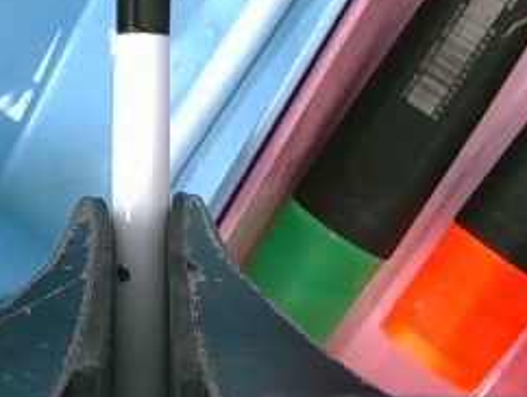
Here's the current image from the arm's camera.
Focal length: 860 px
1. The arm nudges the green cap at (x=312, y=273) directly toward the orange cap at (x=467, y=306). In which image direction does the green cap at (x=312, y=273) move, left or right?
right
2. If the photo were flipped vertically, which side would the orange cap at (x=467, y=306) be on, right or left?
right
